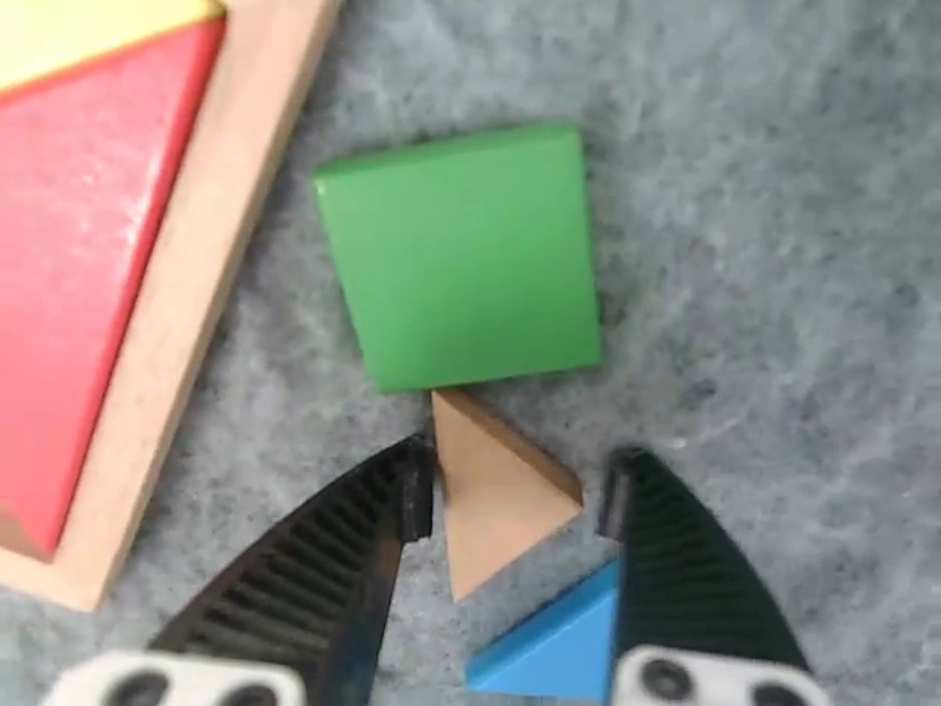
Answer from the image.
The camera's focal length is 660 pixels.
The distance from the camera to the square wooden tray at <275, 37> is 3.1 in.
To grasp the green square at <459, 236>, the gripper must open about 1.4 in.
